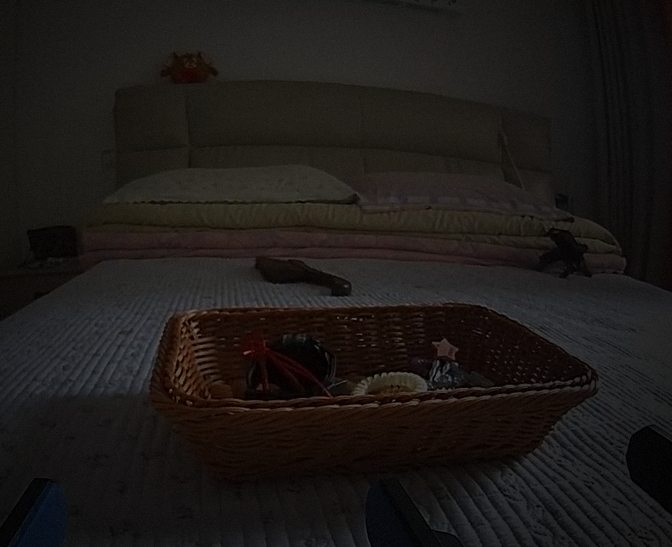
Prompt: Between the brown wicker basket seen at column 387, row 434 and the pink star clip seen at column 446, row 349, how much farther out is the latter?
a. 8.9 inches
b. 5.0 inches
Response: b

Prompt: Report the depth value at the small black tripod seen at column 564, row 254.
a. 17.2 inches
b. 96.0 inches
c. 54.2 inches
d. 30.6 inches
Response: c

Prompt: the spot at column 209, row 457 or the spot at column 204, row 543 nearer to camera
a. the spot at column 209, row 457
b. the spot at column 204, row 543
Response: b

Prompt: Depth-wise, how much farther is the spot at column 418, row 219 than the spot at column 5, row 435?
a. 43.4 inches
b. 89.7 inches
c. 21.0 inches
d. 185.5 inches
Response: a

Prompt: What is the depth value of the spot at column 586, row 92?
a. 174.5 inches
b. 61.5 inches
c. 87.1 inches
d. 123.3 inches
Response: c

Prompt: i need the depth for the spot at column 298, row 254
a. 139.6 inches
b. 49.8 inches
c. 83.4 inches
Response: b

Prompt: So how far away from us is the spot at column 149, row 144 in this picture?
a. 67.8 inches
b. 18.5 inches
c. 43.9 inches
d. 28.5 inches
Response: a

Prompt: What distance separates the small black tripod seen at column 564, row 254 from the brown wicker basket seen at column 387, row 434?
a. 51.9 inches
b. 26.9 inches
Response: a

